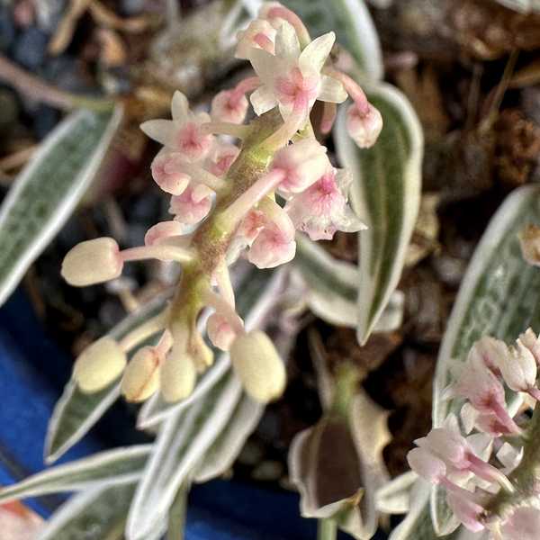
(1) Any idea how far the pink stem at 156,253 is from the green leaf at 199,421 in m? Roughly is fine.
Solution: about 0.06 m
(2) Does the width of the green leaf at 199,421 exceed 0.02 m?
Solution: no
